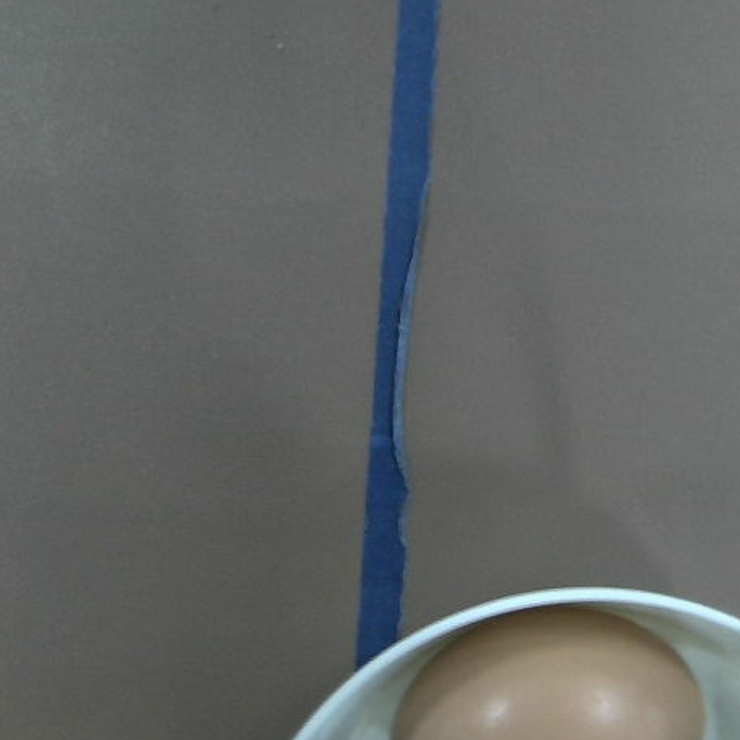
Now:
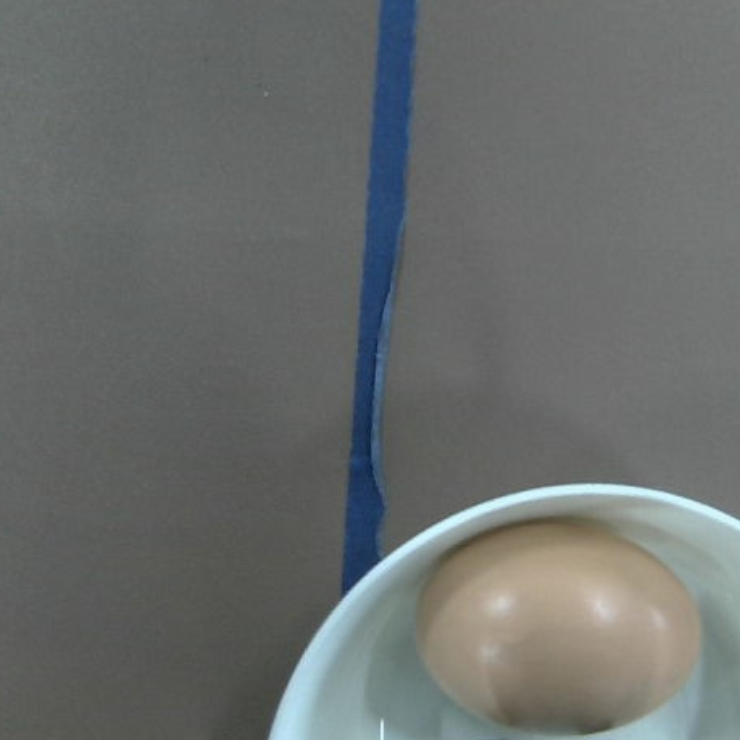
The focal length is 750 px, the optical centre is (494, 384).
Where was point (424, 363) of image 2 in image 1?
[450, 335]
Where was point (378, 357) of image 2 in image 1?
[400, 328]
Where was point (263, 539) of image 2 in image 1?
[277, 524]
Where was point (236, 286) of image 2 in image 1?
[248, 252]
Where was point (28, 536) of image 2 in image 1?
[27, 519]
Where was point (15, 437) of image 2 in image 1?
[13, 413]
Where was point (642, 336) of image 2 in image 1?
[687, 306]
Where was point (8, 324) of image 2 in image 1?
[6, 293]
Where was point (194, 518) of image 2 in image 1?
[203, 501]
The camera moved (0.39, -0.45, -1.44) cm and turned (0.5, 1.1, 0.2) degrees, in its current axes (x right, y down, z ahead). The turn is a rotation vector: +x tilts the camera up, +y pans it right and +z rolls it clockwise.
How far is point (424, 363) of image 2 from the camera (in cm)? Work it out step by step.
Same point in image 1: (450, 335)
Lens distortion: small
Corrected for the turn = (450, 335) rotated by (-0.5, -1.1, -0.2) degrees = (435, 342)
Parallax in y = 342 − 363 = -21 px
Pixels from centre = 342 − 384 = -42 px
Depth = (focal length × move down − pixels from centre × move ahead) / parallax = (750 × (-0.45) − (-42) × (-1.44)) / (-21) = (-337.5 − 60.48) / (-21) = -397.98 / (-21) = 19.0 cm
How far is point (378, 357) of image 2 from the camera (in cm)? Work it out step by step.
Same point in image 1: (400, 328)
Lens distortion: small
Corrected for the turn = (400, 328) rotated by (-0.5, -1.1, -0.2) degrees = (385, 335)
Parallax in y = 335 − 357 = -22 px
Pixels from centre = 335 − 384 = -49 px
Depth = (focal length × move down − pixels from centre × move ahead) / parallax = (750 × (-0.45) − (-49) × (-1.44)) / (-22) = (-337.5 − 70.56) / (-22) = -408.06 / (-22) = 18.5 cm
